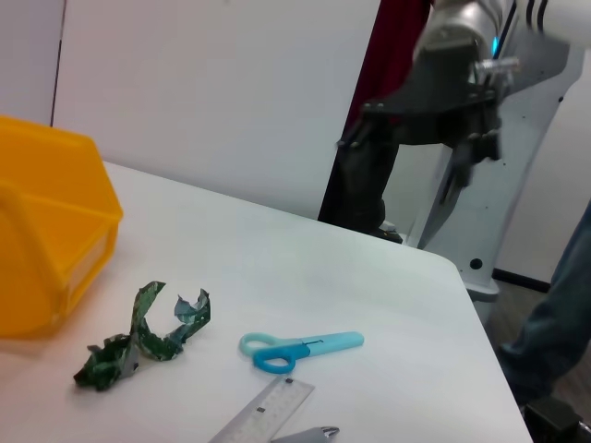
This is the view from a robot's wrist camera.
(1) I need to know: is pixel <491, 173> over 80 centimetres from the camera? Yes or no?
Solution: yes
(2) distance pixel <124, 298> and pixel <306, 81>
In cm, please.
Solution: The straight-line distance between pixel <124, 298> and pixel <306, 81> is 40.9 centimetres.
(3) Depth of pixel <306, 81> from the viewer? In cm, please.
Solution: Pixel <306, 81> sits 75.6 centimetres from the camera.
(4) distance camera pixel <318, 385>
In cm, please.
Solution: From the viewpoint of this photo, pixel <318, 385> is 43.4 centimetres away.
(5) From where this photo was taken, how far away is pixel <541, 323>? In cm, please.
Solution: Pixel <541, 323> sits 137.5 centimetres from the camera.
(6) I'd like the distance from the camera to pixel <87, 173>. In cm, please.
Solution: Pixel <87, 173> is at a depth of 46.7 centimetres.
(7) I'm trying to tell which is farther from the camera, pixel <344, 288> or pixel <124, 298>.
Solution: Of pixel <344, 288> and pixel <124, 298>, the one with the larger depth is pixel <344, 288>.
